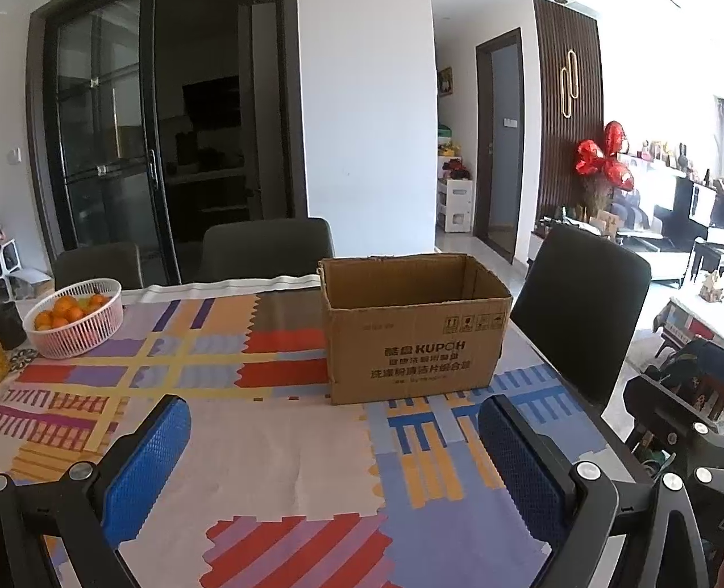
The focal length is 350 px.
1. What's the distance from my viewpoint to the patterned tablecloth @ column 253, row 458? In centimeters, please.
36.4 cm
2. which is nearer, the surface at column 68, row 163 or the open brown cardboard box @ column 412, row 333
The open brown cardboard box @ column 412, row 333
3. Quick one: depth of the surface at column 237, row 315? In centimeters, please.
67.6 cm
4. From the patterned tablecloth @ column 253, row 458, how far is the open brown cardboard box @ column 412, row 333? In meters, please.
0.240 m
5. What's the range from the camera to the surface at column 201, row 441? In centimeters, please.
37.8 cm
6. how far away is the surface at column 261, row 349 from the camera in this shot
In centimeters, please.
56.7 cm
